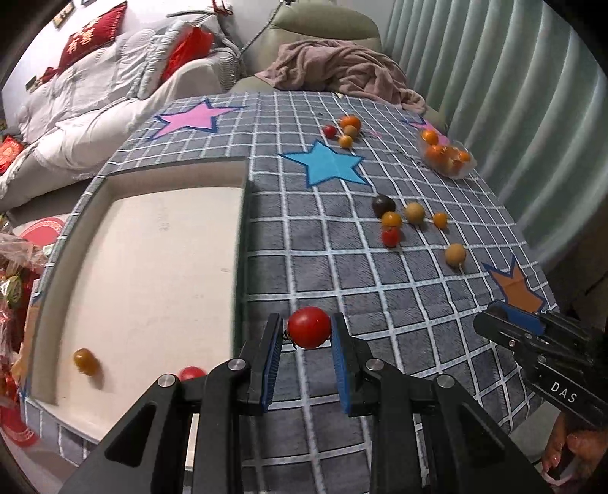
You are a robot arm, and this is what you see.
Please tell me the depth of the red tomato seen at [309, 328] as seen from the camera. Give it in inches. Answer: 4 in
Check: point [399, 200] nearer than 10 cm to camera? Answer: no
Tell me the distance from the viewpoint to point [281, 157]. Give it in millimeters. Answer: 311 mm
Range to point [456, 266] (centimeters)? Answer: 23 cm
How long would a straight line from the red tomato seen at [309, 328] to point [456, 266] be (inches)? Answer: 8 in
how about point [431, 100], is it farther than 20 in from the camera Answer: yes
